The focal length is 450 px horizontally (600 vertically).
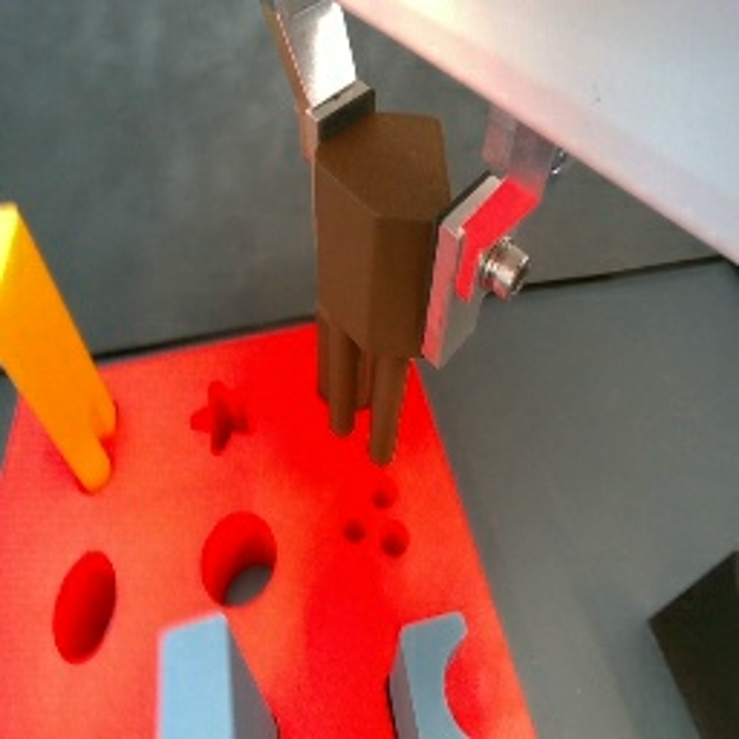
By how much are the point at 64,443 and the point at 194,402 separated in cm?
6.7

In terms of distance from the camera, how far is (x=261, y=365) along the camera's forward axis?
27.4cm

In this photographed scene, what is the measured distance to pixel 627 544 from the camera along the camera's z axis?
0.280 metres

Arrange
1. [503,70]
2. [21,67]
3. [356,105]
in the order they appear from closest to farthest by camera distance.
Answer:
[503,70] < [356,105] < [21,67]

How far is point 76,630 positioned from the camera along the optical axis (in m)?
0.215

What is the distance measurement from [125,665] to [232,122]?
269 millimetres

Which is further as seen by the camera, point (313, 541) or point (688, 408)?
point (688, 408)

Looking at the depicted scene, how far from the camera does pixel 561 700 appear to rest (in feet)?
0.775

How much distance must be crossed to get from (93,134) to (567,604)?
0.385 metres

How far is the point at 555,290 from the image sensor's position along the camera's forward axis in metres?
0.391

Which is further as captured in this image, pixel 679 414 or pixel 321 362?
pixel 679 414

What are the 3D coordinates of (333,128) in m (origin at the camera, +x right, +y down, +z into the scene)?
(-0.008, -0.052, 0.129)

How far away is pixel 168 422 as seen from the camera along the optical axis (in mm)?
252

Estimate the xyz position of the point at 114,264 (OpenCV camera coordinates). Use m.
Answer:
(-0.179, -0.059, 0.326)

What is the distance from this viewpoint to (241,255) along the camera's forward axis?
341 mm

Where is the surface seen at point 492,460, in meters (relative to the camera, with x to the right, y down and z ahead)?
(0.089, 0.045, 0.306)

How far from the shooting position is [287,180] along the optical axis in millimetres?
340

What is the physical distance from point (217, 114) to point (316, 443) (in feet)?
0.666

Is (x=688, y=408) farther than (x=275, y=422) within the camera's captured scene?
Yes

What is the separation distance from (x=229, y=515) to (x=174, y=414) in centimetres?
6.0

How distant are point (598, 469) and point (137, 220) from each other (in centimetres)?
35.0

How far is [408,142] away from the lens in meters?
0.129

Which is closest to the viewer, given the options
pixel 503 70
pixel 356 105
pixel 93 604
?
pixel 503 70
